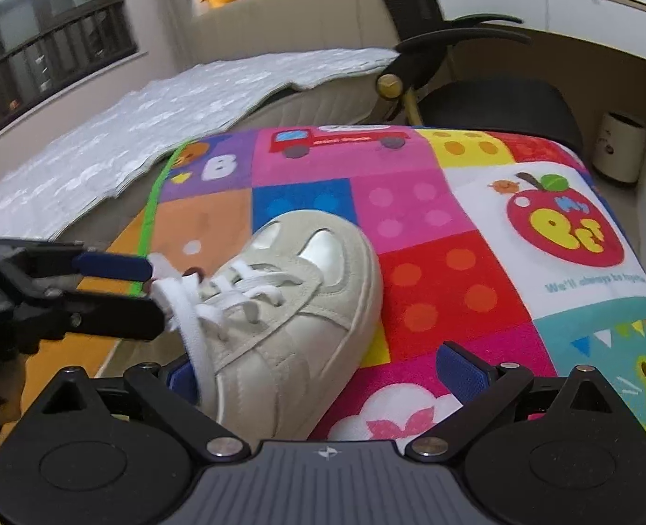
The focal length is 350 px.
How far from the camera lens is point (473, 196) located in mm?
299

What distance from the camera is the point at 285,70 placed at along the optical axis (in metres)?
0.97

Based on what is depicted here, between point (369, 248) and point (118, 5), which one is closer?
point (369, 248)

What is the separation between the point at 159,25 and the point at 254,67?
185.5 centimetres

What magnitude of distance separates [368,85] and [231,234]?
82.9 cm

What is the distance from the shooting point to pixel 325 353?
0.551 feet

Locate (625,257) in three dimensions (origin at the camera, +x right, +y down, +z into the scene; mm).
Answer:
(270, -5, 224)

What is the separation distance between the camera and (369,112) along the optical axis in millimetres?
989

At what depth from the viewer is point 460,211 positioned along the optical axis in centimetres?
28.7

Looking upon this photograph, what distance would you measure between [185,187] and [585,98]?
5.076ft

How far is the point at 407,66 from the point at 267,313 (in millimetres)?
617

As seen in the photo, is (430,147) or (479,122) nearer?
(430,147)

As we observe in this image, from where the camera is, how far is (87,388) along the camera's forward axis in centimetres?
6.6

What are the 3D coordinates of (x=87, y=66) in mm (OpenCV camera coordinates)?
(-1808, -1510, 1900)

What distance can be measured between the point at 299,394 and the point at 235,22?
74.06 inches

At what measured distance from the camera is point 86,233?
0.51 m

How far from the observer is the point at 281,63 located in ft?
3.62

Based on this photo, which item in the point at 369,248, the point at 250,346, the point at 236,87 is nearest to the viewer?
the point at 250,346

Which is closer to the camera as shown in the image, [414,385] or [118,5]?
[414,385]

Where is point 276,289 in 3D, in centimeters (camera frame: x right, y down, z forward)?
(-2.3, 1.3, 17.0)

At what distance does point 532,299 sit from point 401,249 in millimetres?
108

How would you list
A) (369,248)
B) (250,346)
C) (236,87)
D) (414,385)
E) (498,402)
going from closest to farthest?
(498,402)
(250,346)
(414,385)
(369,248)
(236,87)

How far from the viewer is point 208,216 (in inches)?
13.07
